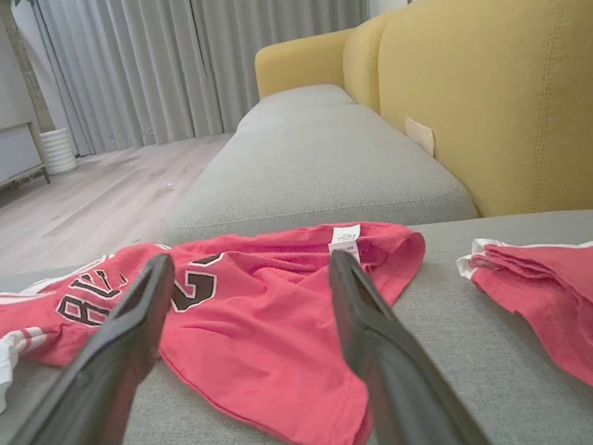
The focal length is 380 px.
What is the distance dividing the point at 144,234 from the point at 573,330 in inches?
61.08

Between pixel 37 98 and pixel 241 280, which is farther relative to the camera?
pixel 37 98

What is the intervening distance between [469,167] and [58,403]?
2.508 feet

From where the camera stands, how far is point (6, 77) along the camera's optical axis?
2.916 m

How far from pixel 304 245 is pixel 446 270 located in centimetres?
12.9

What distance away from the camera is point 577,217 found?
0.463 meters

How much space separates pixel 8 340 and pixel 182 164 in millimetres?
2601

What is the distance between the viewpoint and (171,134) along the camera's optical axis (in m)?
3.807

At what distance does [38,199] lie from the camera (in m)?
2.388

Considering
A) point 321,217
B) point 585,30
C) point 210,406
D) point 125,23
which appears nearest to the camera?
point 210,406

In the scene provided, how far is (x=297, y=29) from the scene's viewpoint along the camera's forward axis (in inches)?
136.87

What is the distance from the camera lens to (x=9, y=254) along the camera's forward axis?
1563 millimetres

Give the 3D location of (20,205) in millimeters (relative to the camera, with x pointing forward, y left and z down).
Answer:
(2335, 1831, -118)

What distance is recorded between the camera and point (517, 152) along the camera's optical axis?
0.588 metres

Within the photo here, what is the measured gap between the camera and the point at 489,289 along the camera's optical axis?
0.281 m

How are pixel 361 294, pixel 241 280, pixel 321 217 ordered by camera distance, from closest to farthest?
1. pixel 361 294
2. pixel 241 280
3. pixel 321 217

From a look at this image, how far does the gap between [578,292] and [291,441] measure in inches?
6.82

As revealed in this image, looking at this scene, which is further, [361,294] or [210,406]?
[210,406]

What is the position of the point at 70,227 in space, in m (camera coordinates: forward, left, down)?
(1.798, 1.132, 0.022)

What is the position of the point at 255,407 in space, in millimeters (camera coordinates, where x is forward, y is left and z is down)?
(221, 24, 109)

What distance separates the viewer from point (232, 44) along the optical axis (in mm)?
3511

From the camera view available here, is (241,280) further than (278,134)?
No

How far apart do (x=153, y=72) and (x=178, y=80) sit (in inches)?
10.03
